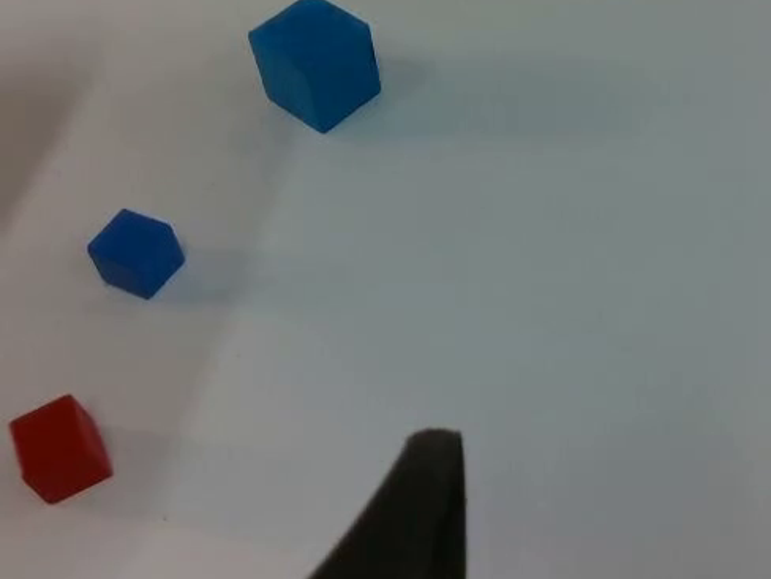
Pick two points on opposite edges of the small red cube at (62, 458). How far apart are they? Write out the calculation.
Actual size ≈ 4.0 cm
Opposite edges: (39, 408), (79, 493)
Size in the image = sqrt((79 - 39)^2 + (493 - 408)^2) = 94 px
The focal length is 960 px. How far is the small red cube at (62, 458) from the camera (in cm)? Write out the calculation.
Distance from the camera = focal length * actual size / size in the image = 960 * 4.0 / 94 = 40.9 cm
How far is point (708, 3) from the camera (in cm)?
62.3
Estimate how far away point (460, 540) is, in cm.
10.5
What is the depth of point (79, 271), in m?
0.499
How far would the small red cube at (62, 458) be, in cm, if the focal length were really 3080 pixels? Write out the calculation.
Distance from the camera = focal length * actual size / size in the image = 3080 * 4.0 / 94 = 131.1 cm
